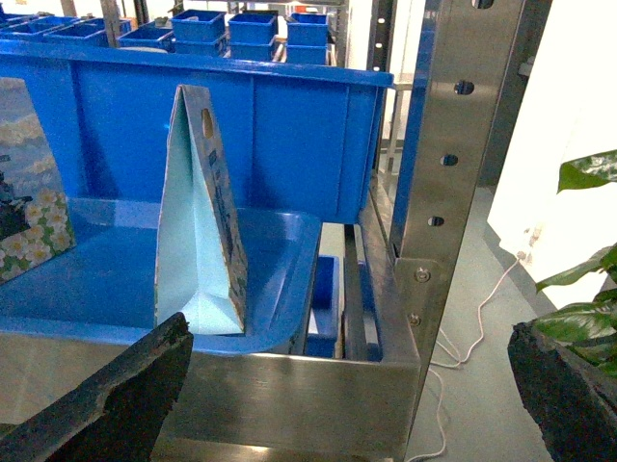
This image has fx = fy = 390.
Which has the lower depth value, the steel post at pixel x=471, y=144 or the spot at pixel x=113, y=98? the steel post at pixel x=471, y=144
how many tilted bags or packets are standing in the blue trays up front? two
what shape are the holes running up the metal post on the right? round
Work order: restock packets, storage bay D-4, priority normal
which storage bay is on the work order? D-4
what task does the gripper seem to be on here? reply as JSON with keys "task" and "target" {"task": "picking or placing", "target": "packets in a blue tray"}
